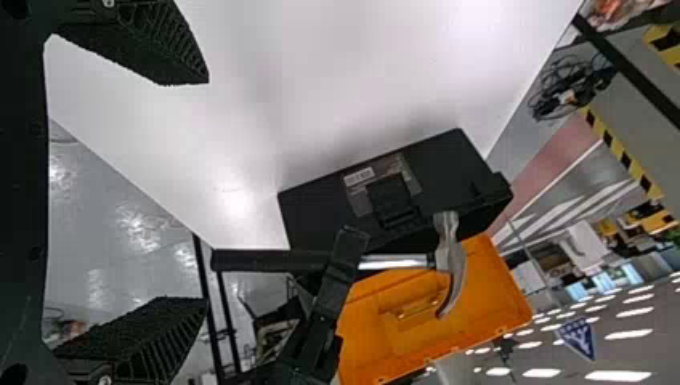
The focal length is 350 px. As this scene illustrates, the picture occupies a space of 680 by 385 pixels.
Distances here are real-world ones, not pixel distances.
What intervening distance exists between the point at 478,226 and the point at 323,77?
0.43m

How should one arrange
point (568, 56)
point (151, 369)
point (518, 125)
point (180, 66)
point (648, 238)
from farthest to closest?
point (648, 238)
point (518, 125)
point (568, 56)
point (180, 66)
point (151, 369)

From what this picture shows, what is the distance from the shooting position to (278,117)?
417 millimetres

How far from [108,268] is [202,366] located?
3.35 m

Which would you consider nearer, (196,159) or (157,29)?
(157,29)

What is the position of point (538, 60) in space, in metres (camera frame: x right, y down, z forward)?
(0.286, -0.189, 0.499)

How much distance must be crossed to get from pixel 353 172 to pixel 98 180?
5.068ft

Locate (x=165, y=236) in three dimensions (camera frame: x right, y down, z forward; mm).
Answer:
(-1115, 293, 2218)

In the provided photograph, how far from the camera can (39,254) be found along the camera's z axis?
0.11 metres

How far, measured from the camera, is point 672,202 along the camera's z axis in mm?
2061

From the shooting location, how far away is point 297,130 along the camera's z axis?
0.45 metres

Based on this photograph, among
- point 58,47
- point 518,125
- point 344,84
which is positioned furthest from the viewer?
point 518,125

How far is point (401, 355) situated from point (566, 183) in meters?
4.44

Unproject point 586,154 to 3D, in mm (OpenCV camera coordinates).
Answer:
(2523, -372, 3538)

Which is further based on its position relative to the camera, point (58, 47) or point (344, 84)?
point (344, 84)

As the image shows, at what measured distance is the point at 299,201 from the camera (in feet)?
1.81

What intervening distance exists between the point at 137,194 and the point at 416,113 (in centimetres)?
172.6

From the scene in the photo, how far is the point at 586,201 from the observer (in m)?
5.50

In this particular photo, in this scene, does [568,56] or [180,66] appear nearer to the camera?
[180,66]

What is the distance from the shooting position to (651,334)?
5290 mm

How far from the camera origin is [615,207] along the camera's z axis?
645.0 cm

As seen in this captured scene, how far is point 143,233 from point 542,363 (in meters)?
6.65

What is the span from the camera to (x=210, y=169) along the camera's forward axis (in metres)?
0.46
